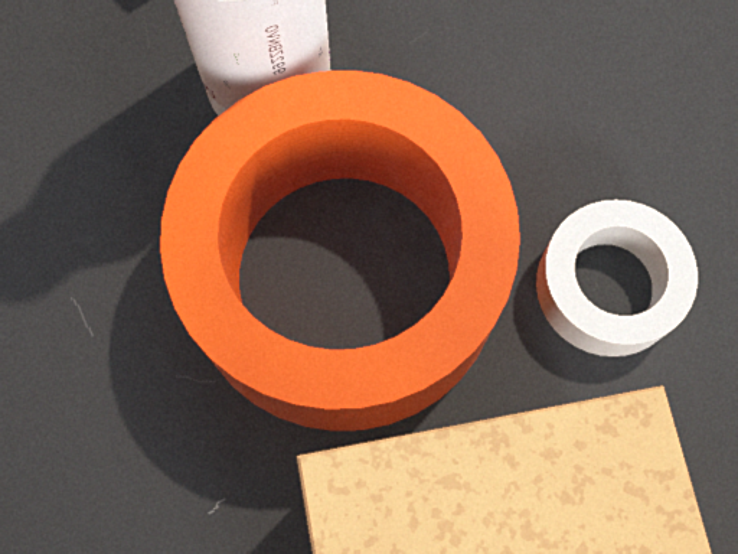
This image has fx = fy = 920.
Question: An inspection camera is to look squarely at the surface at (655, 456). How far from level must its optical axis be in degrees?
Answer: 90 deg.

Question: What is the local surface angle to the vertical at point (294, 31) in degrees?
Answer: 0 deg.

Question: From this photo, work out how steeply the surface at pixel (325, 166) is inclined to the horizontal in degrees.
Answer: 90 deg.

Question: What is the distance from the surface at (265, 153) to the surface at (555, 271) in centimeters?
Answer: 10.5 cm.

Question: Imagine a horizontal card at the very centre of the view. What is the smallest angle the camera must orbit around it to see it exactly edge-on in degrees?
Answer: 73 deg.

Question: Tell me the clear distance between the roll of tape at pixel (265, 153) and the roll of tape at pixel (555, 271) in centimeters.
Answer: 1.3 cm.

